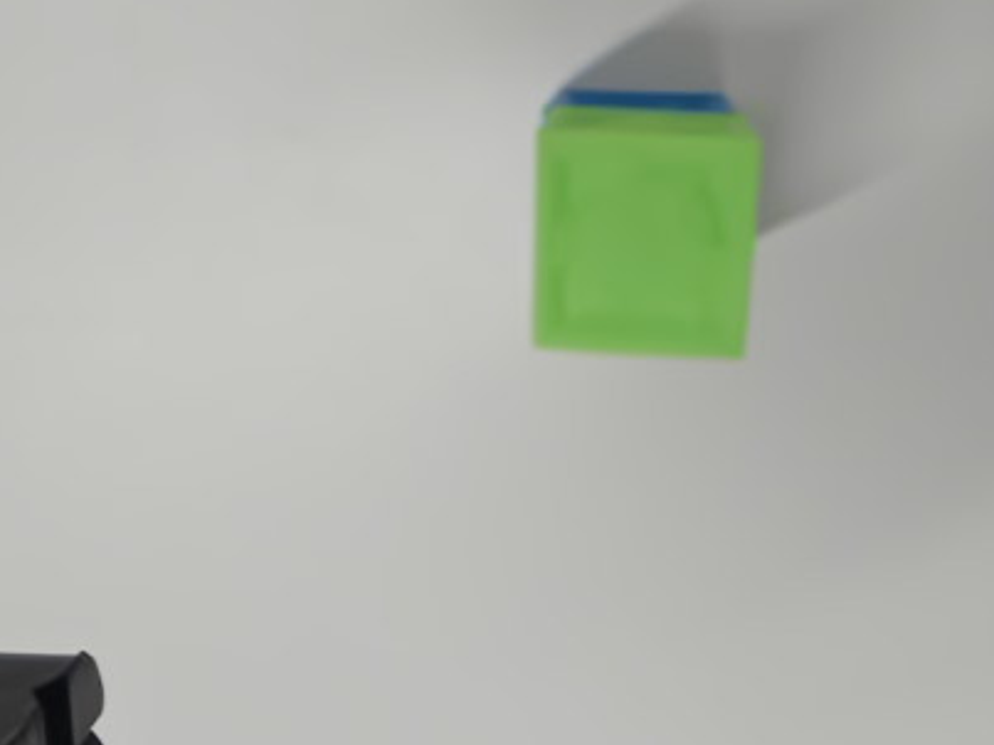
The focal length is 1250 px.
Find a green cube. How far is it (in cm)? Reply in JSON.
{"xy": [647, 198], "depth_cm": 30.0}
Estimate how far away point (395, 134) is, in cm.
40.2
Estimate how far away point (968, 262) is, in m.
0.41
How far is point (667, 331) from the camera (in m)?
0.31
